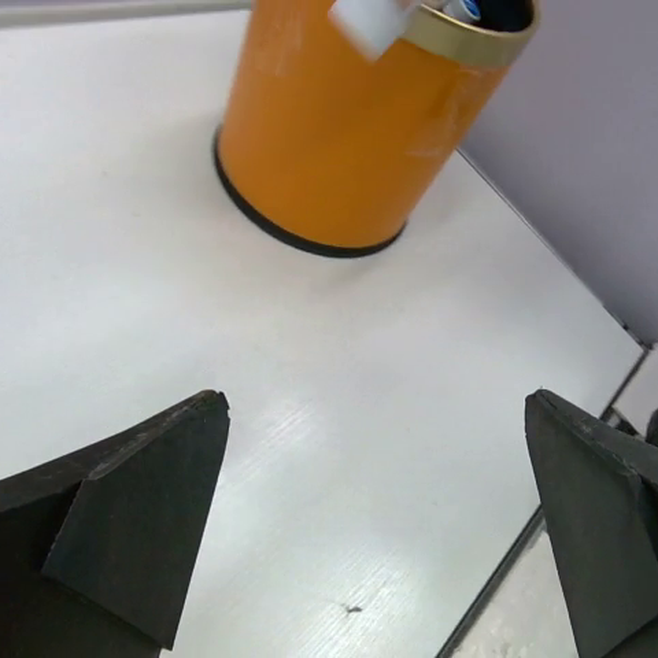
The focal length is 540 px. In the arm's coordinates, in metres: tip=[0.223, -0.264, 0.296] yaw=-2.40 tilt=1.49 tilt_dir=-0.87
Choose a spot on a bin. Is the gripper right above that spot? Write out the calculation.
Bin: at (333, 140)
Where the gripper would land: (204, 572)
Error right in the image ~ 0.025 m
Error up in the image ~ 0.320 m
Image right, in the arm's axes = (cos(yaw), sin(yaw)) = (cos(-2.40), sin(-2.40)) = (-0.737, -0.675)
Image up, in the arm's axes = (-sin(yaw), cos(yaw)) = (0.675, -0.737)
Move = error right * image right + error up * image up = 0.025 * (-0.737, -0.675) + 0.320 * (0.675, -0.737) = (0.198, -0.253) m
Goal = tip + move = (0.223, -0.264) + (0.198, -0.253) = (0.421, -0.517) m
Length of the move = sqrt(0.198**2 + (-0.253)**2) = 0.321 m
Lined up (within 0.02 m)? 0.321 >= 0.02, so no
